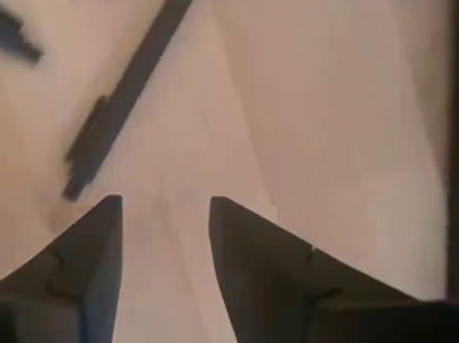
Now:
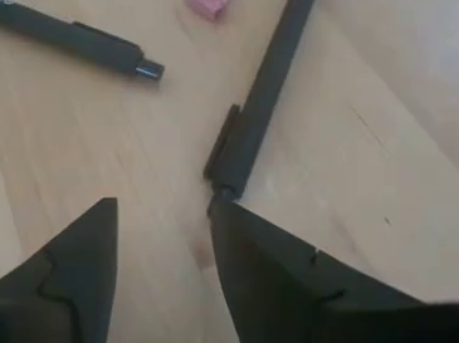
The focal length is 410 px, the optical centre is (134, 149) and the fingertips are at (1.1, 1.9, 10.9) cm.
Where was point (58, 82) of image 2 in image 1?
out of view
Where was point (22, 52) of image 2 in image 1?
out of view
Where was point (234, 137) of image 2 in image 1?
[97, 126]
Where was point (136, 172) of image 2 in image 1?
[7, 143]
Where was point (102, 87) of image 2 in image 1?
out of view
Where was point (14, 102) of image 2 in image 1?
out of view
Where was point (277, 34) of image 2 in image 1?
[154, 27]
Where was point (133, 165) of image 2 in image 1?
[6, 139]
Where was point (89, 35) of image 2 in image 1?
out of view
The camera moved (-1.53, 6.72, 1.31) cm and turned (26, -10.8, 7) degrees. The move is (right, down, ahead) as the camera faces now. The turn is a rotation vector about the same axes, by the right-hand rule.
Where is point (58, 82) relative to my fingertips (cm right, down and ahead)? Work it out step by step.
Same point in image 1: out of view, so can't triangulate
Depth ~ 15.2 cm
Right of the camera = (x - centre x) * depth / focal length = (58 - 134) * 15.2 / 410 = -2.8 cm
Down from the camera = (y - centre y) * depth / focal length = (82 - 149) * 15.2 / 410 = -2.5 cm
Offset = (right, down, depth) - fingertips = (-2.8, -2.5, 15.2) - (1.1, 1.9, 10.9) = (-3.9, -4.4, 4.3) cm
If I closed now, would that point be between the fingertips? no
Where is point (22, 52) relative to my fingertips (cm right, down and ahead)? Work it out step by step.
Same point in image 1: out of view, so can't triangulate
Depth ~ 16.0 cm
Right of the camera = (x - centre x) * depth / focal length = (22 - 134) * 16.0 / 410 = -4.4 cm
Down from the camera = (y - centre y) * depth / focal length = (52 - 149) * 16.0 / 410 = -3.8 cm
Offset = (right, down, depth) - fingertips = (-4.4, -3.8, 16.0) - (1.1, 1.9, 10.9) = (-5.5, -5.7, 5.1) cm
If I closed now, would that point be between the fingertips? no
